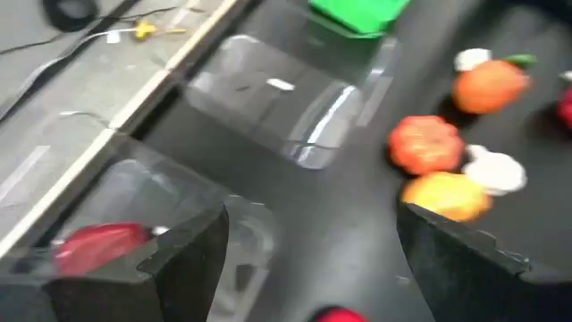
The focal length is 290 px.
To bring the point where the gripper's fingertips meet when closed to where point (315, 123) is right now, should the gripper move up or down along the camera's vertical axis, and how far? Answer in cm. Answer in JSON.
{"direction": "up", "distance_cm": 7.6}

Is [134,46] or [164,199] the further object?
[134,46]

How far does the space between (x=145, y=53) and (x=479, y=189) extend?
157.9 centimetres

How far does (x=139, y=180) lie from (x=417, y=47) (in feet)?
1.529

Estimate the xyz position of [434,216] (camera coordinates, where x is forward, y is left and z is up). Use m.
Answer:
(0.091, -0.046, -0.017)

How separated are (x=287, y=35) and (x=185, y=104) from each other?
0.196m

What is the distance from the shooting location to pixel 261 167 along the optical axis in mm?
390

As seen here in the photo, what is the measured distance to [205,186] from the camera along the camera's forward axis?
378mm

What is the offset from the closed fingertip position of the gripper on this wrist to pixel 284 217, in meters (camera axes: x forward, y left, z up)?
(0.260, 0.015, -0.050)

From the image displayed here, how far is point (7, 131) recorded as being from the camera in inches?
50.77

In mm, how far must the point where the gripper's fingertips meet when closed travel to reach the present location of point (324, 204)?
273

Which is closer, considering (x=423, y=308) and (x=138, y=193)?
(x=423, y=308)

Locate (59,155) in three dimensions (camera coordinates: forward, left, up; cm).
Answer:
(31.2, 25.0, 1.0)

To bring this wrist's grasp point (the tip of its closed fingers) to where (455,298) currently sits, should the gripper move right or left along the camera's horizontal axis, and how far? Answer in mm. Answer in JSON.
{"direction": "right", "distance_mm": 33}

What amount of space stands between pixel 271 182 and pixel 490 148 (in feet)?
1.046

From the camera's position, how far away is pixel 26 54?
4.670 feet

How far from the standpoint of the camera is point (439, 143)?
353 mm

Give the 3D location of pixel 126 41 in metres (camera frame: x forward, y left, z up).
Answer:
(1.471, 0.832, 0.627)

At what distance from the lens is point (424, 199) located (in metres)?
0.339

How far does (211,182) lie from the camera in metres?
0.380

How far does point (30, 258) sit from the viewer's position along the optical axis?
33.4 centimetres

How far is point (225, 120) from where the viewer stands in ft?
1.344

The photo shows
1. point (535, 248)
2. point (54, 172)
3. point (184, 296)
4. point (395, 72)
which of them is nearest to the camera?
point (184, 296)

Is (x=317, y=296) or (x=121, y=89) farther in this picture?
(x=121, y=89)

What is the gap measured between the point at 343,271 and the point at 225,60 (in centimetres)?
34.3

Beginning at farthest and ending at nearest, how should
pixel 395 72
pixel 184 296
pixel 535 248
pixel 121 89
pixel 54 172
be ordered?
1. pixel 121 89
2. pixel 395 72
3. pixel 535 248
4. pixel 54 172
5. pixel 184 296

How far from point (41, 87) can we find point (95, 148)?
1416mm
